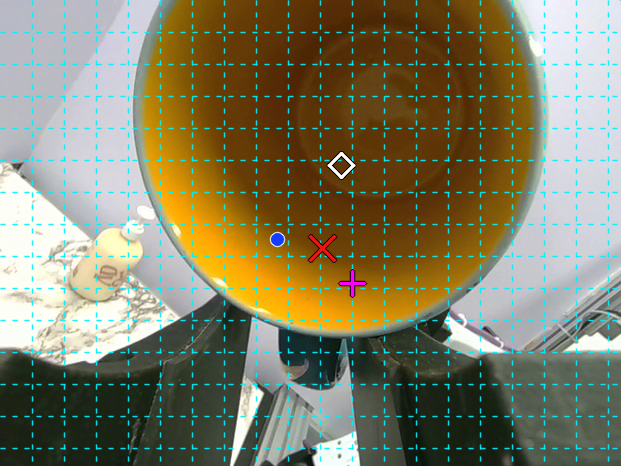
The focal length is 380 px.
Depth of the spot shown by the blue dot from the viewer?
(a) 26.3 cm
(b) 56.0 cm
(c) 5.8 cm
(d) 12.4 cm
d
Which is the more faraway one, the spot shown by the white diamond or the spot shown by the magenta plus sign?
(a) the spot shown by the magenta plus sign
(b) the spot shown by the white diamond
b
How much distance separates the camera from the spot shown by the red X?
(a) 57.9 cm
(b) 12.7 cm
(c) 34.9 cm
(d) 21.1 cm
b
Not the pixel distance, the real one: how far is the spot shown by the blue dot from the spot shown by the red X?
1.5 cm
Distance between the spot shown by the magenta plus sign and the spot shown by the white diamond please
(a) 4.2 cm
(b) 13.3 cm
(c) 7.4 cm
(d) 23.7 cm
c
